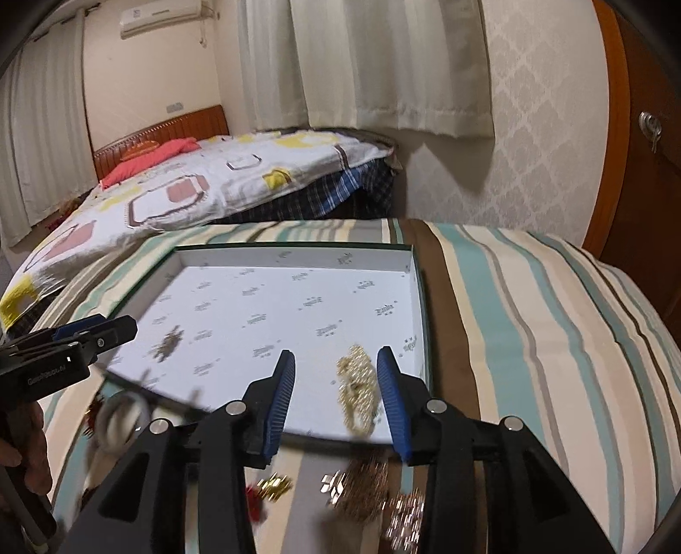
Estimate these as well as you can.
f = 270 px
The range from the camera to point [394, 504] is 0.114 m.
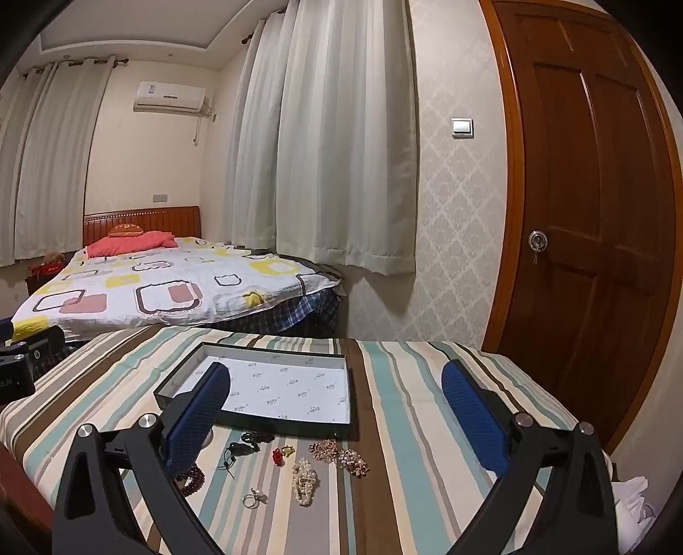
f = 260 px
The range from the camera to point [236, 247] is 1.794 m.
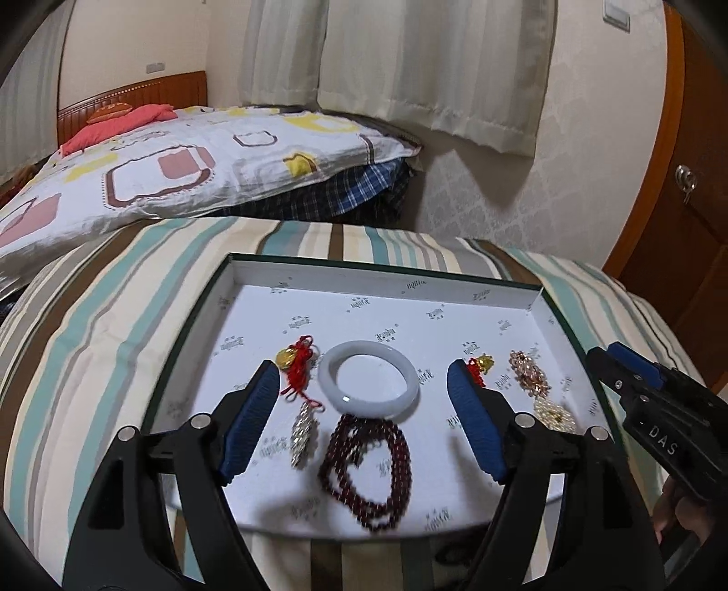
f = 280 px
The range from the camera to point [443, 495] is 0.136 m.
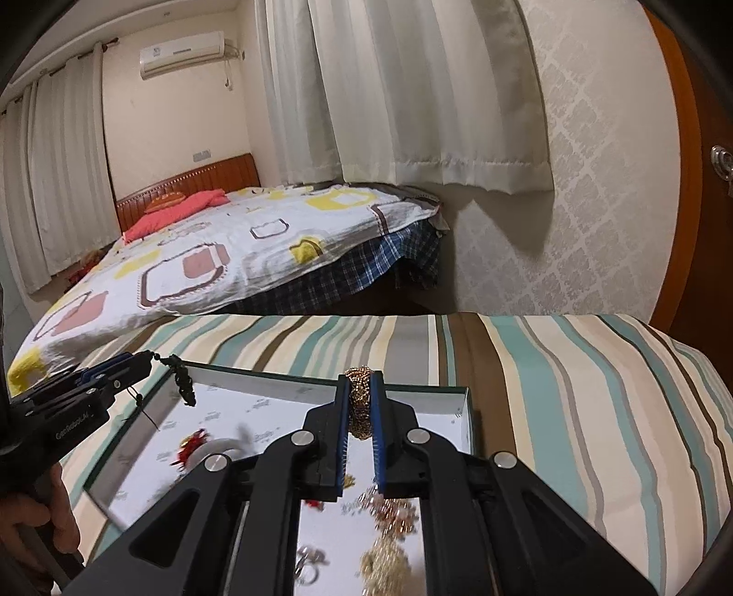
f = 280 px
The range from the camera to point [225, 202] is 1.840 m.
